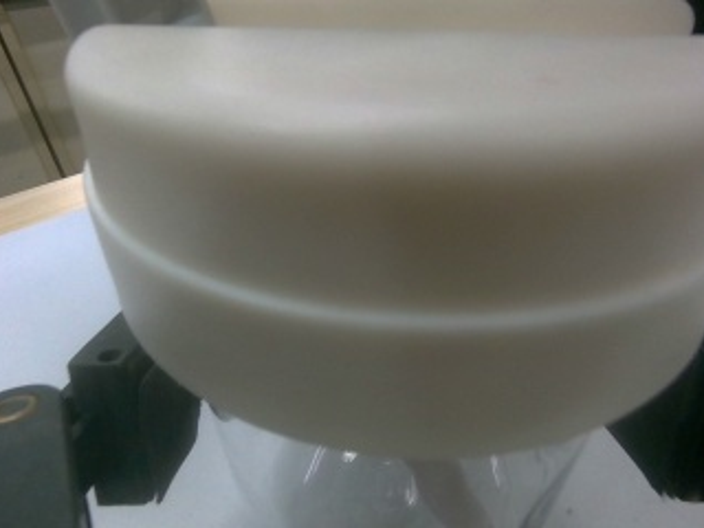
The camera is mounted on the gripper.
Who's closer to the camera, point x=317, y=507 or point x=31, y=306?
Point x=317, y=507.

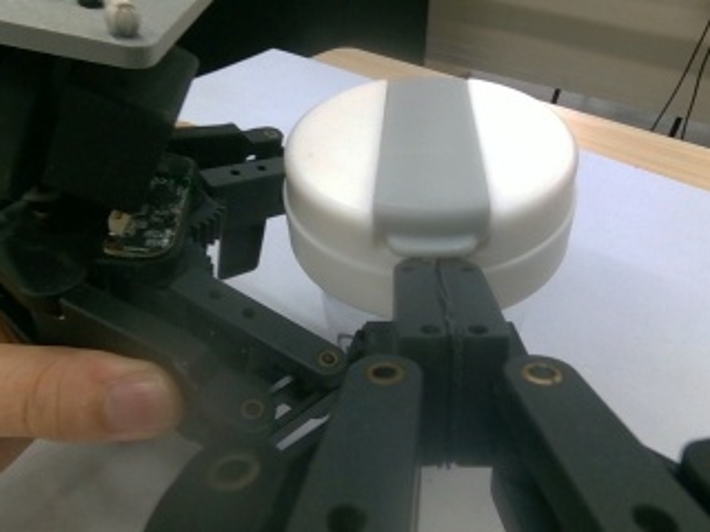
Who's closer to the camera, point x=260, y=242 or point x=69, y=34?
Point x=69, y=34.

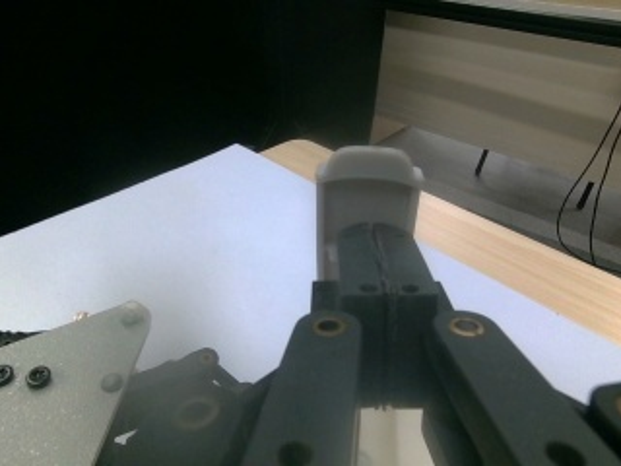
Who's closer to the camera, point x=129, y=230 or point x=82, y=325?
Point x=82, y=325.

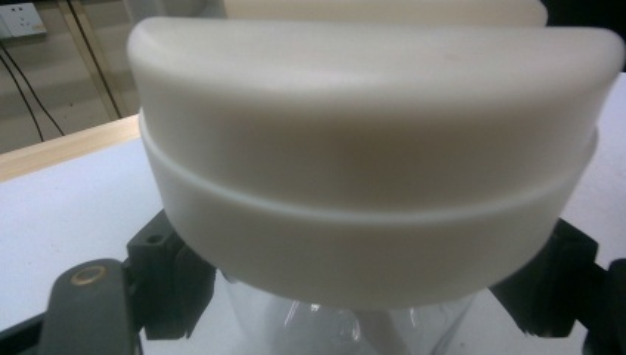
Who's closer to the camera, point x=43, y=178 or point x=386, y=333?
Point x=386, y=333.

